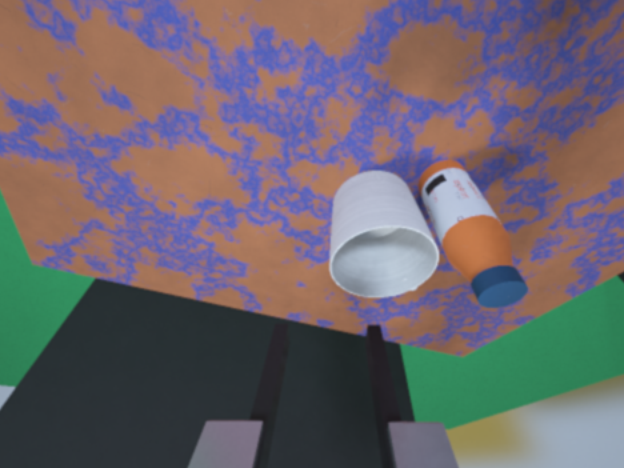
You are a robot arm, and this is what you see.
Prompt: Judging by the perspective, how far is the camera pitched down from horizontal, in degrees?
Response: 47°

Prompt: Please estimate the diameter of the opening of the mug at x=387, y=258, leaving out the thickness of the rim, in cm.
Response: 9 cm

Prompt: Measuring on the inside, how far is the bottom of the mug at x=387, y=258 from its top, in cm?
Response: 8 cm

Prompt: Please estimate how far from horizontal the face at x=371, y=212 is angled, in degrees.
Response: 88°

